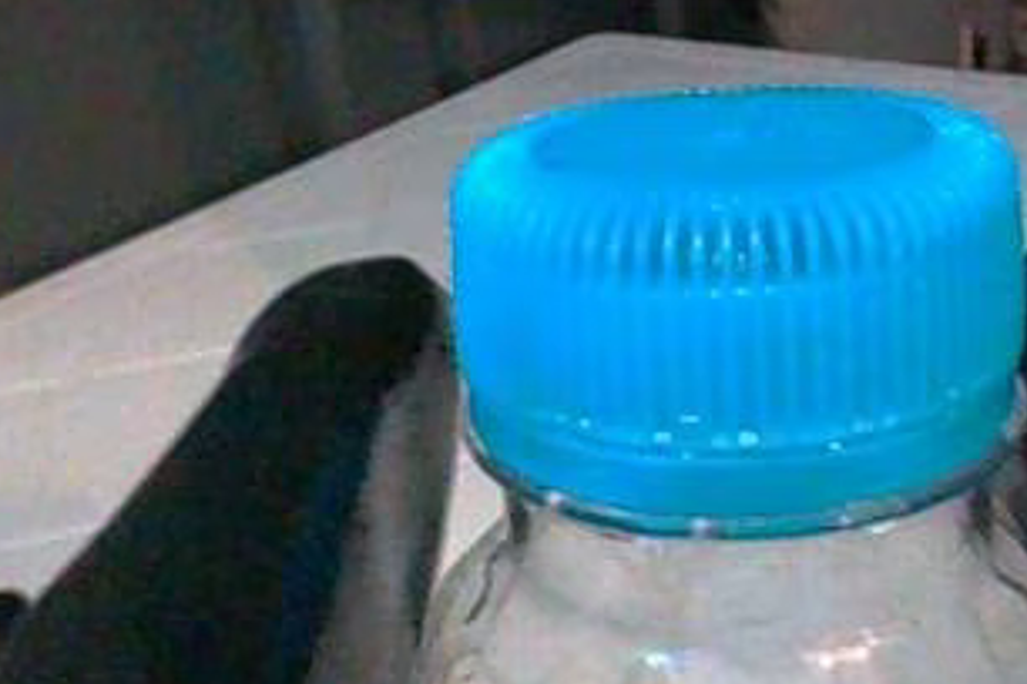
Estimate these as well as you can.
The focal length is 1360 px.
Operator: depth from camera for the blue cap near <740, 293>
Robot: 6.7 centimetres
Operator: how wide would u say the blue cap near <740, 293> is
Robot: 3.3 centimetres
